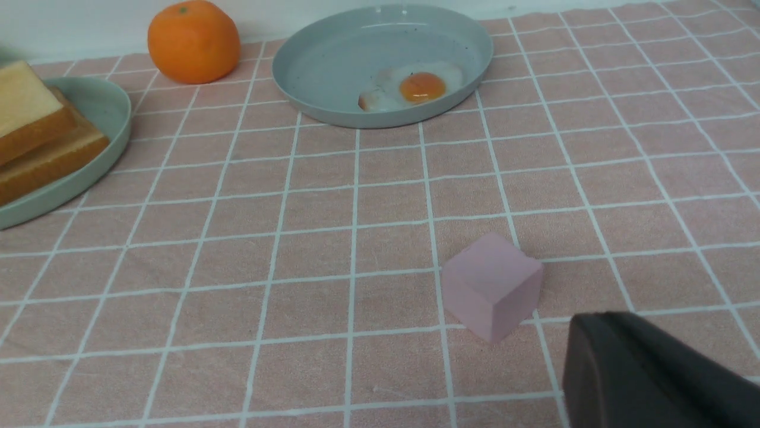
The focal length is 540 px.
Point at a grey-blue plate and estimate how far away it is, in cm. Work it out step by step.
Position in the image: (333, 65)
Edges: (273, 79), (492, 54)
Size in the image = sqrt((492 - 273)^2 + (79 - 54)^2) = 220 px
True size: about 18.3 cm
Depth = focal length * true size / size in the image = 540 * 18.3 / 220 = 44.9 cm
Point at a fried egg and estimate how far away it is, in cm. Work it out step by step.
Position in the image: (416, 87)
Edges: (359, 95), (463, 74)
Size in the image = sqrt((463 - 359)^2 + (95 - 74)^2) = 106 px
True size: about 8.6 cm
Depth = focal length * true size / size in the image = 540 * 8.6 / 106 = 43.8 cm
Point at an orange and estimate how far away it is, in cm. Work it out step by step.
Position in the image: (193, 40)
Edges: (151, 57), (236, 28)
Size in the image = sqrt((236 - 151)^2 + (57 - 28)^2) = 90 px
True size: about 7.7 cm
Depth = focal length * true size / size in the image = 540 * 7.7 / 90 = 46.2 cm
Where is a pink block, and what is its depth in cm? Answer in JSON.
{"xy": [491, 285], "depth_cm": 23.0}
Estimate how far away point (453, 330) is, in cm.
27.0
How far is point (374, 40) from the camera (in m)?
0.509
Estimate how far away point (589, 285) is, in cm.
28.1
